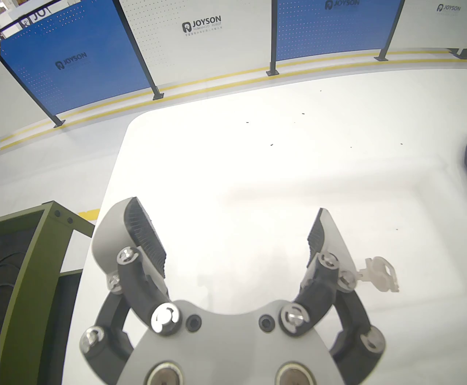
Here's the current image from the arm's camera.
What does the key located at (379,274) measure across? [cm]
2.8 cm.

How far back from the lens is the key located at (379,274)? [cm]
14.6 cm.

